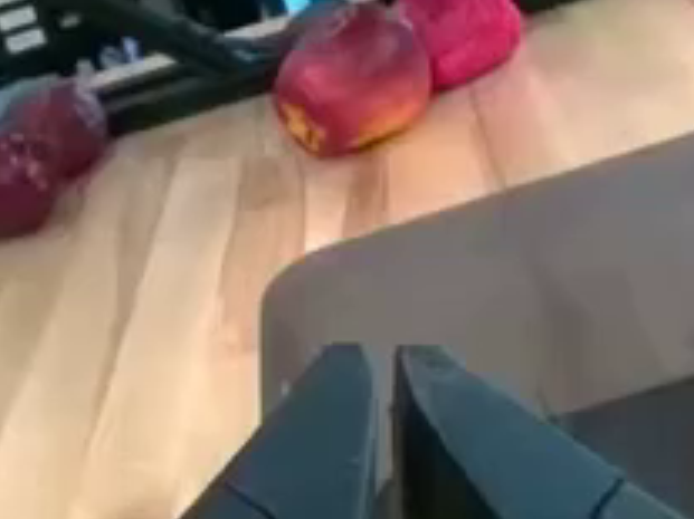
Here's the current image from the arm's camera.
Please report the distance between the lens and pixel (132, 473).
about 41.3 cm
Please report the distance between the lens and pixel (367, 82).
about 59.6 cm
Please report the distance between the lens and pixel (142, 199).
about 65.3 cm
Please report the distance between the lens and pixel (682, 21).
about 63.6 cm
Please report the distance between the lens and pixel (585, 339).
about 35.4 cm
Please report the distance between the lens and pixel (373, 319).
about 33.9 cm
Depth reading at pixel (481, 416)?
about 8.7 cm
Distance, pixel (132, 473) to pixel (373, 319)?
about 13.2 cm
